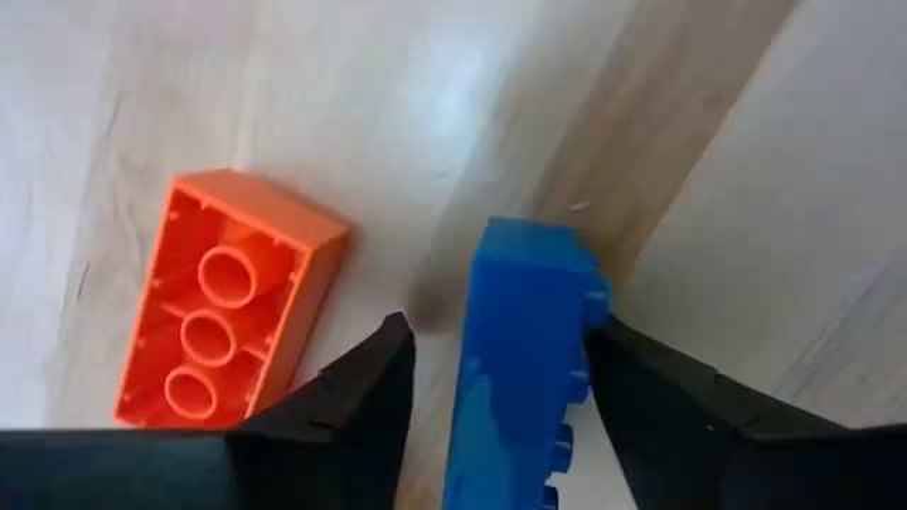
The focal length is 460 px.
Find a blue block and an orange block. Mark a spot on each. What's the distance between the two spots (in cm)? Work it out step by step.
Blue block: pixel (523, 353), depth ~ 7.9 cm
Orange block: pixel (227, 319), depth ~ 9.0 cm
Gap in the image plane ~ 5.7 cm
Depth gap = 9.0 - 7.9 = 1.1 cm
Distance = sqrt(gap in the image plane**2 + depth gap**2) = sqrt(5.7**2 + 1.1**2) = 5.8 cm
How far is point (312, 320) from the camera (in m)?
0.109
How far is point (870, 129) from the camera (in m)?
0.085
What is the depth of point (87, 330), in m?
0.125
